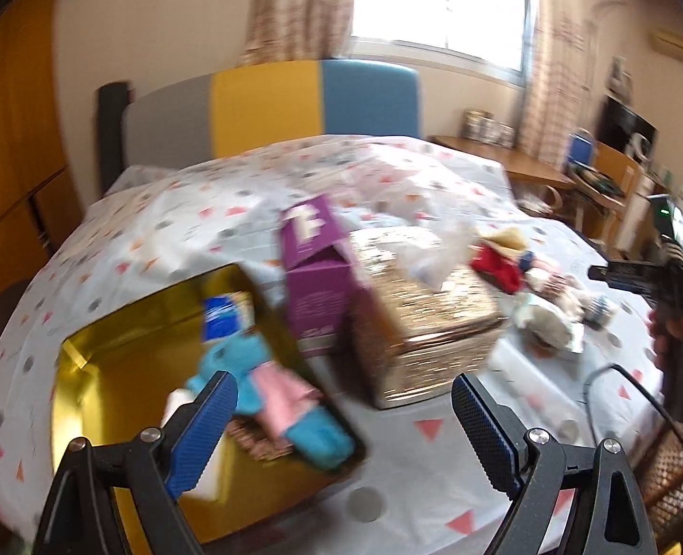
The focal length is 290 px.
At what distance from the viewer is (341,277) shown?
0.814 ft

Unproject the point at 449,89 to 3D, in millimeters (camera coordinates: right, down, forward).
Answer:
(533, -946, 1159)

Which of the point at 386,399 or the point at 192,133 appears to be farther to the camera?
the point at 192,133

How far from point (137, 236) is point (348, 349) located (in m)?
0.485

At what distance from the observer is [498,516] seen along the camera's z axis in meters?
0.158

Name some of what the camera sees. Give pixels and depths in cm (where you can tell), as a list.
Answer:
- wicker basket (674, 482)
- blue tissue packet (220, 318): 29.8 cm
- colour-block chair (270, 102): 85.0 cm
- gold glittery tissue box (422, 311): 22.1 cm
- pink dress (270, 387): 21.1 cm
- purple box (318, 273): 23.9 cm

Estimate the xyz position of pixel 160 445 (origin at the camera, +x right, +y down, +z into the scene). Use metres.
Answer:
(-0.051, 0.046, 0.060)

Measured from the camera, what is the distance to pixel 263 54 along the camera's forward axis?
89.4 cm

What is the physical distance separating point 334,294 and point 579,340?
0.327 meters

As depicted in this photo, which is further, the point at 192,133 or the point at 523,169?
the point at 523,169

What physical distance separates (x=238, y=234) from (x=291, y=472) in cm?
41.3

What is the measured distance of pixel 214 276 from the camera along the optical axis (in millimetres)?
340

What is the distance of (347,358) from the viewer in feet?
0.986

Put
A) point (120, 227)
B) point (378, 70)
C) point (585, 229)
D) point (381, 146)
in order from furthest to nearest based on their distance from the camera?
1. point (585, 229)
2. point (378, 70)
3. point (381, 146)
4. point (120, 227)

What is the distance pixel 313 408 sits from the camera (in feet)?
0.690

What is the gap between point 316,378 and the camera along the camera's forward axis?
0.225 meters

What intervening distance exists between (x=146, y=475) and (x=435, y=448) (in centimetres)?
24.2

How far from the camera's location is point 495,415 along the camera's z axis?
75 mm
